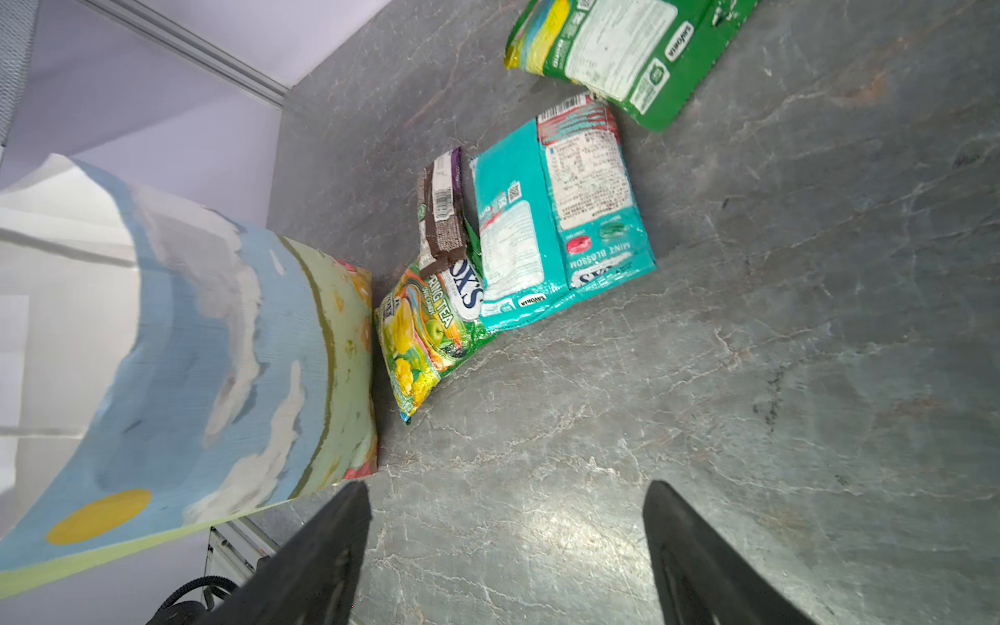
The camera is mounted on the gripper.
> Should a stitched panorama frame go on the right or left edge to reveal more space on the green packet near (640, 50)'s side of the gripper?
Right.
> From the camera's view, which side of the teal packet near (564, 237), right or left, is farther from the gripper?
Right.
